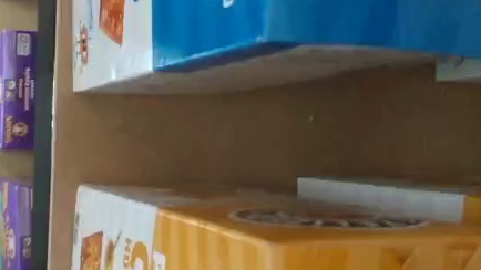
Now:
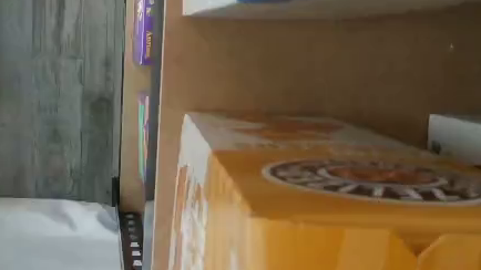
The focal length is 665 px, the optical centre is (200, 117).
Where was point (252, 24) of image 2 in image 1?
[139, 100]
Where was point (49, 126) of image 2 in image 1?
out of view
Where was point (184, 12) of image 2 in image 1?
[75, 89]
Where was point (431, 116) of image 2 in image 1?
[299, 179]
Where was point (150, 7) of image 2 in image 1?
[10, 91]
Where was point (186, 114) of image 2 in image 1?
[82, 185]
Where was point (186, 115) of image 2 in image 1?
[82, 186]
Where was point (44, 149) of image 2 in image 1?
out of view
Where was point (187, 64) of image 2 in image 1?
[79, 138]
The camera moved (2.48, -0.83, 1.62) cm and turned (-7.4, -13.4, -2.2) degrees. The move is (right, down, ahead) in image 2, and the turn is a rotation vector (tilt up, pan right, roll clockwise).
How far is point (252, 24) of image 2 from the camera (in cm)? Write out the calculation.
Same point in image 1: (139, 100)
Lens distortion: small
With the camera's turn undone = (139, 100) rotated by (7.4, 13.4, 2.2) degrees = (298, 13)
Shift in x = 298 - 252 = 46 px
Pixels from centre = 298 - 200 = 98 px
Depth = (focal length * move right - pixels from centre * move ahead) / shift = (665 * 2.48 - 98 * 1.62) / 46 = (1649.2 - 158.76) / 46 = 1490.44 / 46 = 32.4 cm
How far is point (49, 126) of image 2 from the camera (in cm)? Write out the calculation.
Same point in image 1: out of view, so can't triangulate
Estimated depth ≈ 104.7 cm
